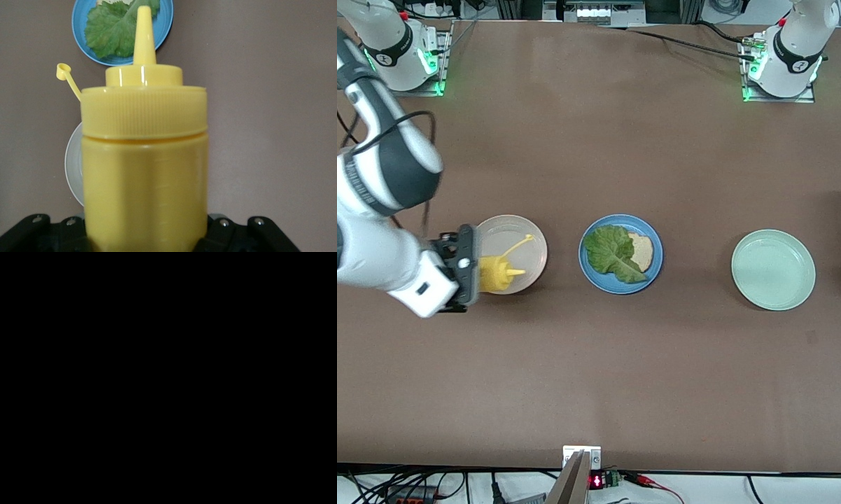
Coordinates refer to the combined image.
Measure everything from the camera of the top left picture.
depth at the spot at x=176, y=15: 38.7 centimeters
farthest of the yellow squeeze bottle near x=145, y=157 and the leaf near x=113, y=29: the leaf
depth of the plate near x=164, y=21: 37.2 centimeters
